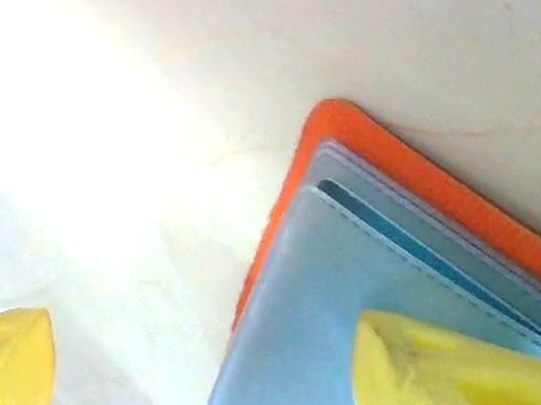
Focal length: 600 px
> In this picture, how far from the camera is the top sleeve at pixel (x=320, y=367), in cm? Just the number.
11.7
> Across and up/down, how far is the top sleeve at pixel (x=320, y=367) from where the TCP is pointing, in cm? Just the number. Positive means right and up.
2.3, -2.3
